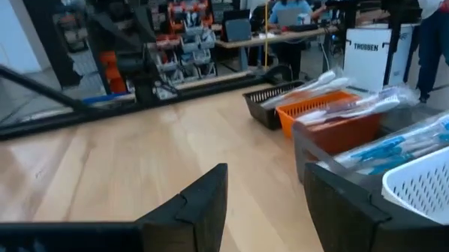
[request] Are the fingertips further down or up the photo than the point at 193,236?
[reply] up
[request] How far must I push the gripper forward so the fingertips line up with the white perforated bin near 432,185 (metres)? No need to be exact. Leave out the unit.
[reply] 0.12
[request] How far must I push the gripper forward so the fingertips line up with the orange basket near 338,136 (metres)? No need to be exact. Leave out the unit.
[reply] 0.25
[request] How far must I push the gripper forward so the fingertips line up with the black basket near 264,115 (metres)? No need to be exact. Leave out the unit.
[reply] 0.36
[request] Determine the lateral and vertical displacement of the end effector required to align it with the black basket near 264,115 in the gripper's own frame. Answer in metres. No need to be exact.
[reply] right 0.03 / down 0.08
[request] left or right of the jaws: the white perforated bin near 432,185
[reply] right
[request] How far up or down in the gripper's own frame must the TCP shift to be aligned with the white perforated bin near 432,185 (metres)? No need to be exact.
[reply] down 0.08
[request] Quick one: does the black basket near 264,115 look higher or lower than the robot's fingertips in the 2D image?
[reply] higher
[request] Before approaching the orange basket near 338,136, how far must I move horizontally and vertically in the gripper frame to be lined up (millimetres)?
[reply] right 137 / down 82
